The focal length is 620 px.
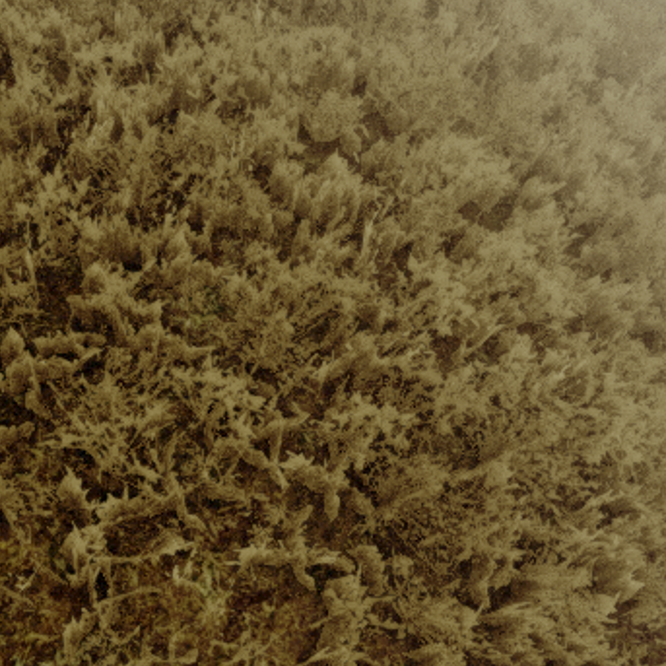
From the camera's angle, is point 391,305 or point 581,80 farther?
point 581,80

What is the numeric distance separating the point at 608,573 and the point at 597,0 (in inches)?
237

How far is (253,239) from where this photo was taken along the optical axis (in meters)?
4.26

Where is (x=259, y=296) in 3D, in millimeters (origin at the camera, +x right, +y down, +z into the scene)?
(-426, -212, 3525)

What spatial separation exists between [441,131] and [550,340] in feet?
6.04

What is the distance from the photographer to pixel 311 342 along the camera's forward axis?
12.9ft

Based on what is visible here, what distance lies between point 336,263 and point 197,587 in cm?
222

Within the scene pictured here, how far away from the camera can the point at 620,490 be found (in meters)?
3.92

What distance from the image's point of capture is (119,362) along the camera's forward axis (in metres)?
3.40

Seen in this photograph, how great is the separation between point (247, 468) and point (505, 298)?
2.24 meters

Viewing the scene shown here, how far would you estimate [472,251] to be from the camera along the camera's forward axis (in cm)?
453

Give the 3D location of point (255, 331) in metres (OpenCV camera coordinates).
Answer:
(-0.47, -0.01, 3.68)

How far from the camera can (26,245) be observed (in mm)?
3684

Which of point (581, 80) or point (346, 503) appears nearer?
point (346, 503)

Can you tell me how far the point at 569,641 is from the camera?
11.1 ft

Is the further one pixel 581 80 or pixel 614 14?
pixel 614 14

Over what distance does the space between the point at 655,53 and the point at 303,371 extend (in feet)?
18.2

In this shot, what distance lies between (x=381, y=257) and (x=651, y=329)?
7.40 ft

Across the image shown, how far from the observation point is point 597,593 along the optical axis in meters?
3.86

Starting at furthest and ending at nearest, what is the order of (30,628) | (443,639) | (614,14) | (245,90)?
(614,14)
(245,90)
(443,639)
(30,628)

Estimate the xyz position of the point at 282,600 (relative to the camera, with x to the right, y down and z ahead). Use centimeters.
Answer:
(-27, 140, 324)

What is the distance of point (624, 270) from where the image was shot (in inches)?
204

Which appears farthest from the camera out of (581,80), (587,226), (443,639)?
(581,80)
